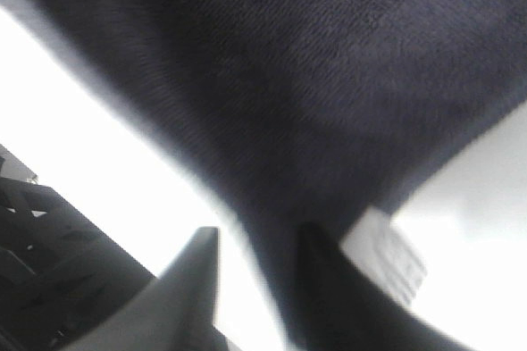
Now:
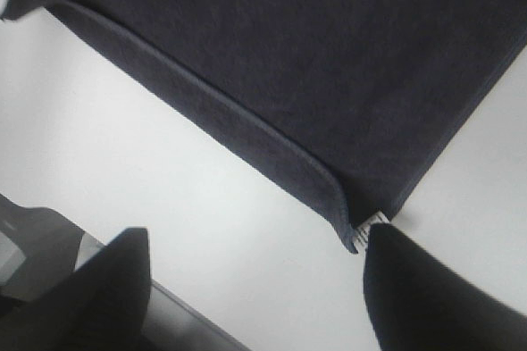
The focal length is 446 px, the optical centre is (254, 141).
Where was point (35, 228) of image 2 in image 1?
out of view
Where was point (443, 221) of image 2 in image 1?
[498, 190]
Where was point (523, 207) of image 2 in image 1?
out of view
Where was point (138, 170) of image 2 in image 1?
out of view
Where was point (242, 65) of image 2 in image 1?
out of view
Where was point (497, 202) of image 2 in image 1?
out of view
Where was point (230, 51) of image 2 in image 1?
out of view
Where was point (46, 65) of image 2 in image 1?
out of view
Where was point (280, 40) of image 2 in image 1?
out of view
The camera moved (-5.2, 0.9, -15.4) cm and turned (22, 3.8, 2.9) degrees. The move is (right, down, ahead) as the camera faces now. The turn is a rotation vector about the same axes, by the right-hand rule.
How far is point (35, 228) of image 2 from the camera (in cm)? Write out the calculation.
Same point in image 1: out of view, so can't triangulate
Estimated depth ~ 43.4 cm
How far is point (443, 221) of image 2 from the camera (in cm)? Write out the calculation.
Same point in image 1: (498, 190)
Lens distortion: small
Without the rotation = (498, 190) rotated by (-22, -3.8, -2.9) degrees = (494, 362)
Disparity in y = 362 - 221 = 141 px
Pixels from centre = 362 - 141 = 221 px
Depth = (focal length * move down - pixels from centre * move ahead) / disparity = (446 * 0.9 - 221 * (-15.4)) / 141 = (401.4 - (-3403.4)) / 141 = 3804.8 / 141 = 27.0 cm
